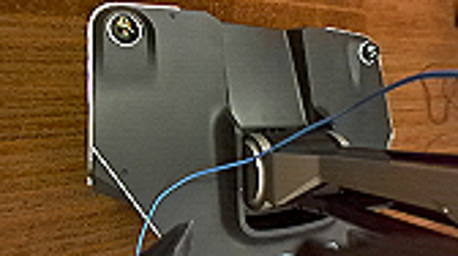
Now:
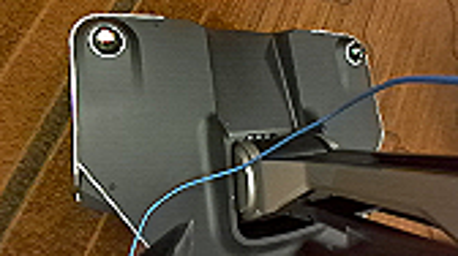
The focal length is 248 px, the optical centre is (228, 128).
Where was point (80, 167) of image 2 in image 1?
[94, 151]
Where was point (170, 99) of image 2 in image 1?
[183, 90]
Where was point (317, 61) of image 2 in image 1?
[330, 59]
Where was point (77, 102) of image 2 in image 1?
[93, 90]
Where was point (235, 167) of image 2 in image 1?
[246, 159]
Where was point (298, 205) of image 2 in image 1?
[309, 198]
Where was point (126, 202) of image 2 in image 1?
[137, 189]
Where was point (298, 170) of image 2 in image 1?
[311, 163]
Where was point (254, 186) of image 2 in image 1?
[264, 178]
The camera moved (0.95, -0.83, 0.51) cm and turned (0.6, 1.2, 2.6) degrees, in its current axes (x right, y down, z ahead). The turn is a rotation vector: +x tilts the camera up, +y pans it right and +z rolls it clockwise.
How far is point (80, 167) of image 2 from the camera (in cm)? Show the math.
Same point in image 1: (94, 151)
Lens distortion: small
With the camera's turn undone = (94, 151) rotated by (-0.6, -1.2, -2.6) degrees = (88, 160)
Disparity in x = 88 - 80 = 8 px, too small to triangulate
Estimated depth ~ 36.1 cm
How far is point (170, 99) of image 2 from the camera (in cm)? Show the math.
Same point in image 1: (183, 90)
Lens distortion: small
With the camera's turn undone = (183, 90) rotated by (-0.6, -1.2, -2.6) degrees = (176, 95)
Disparity in x = 176 - 170 = 6 px, too small to triangulate
Estimated depth ~ 42.3 cm
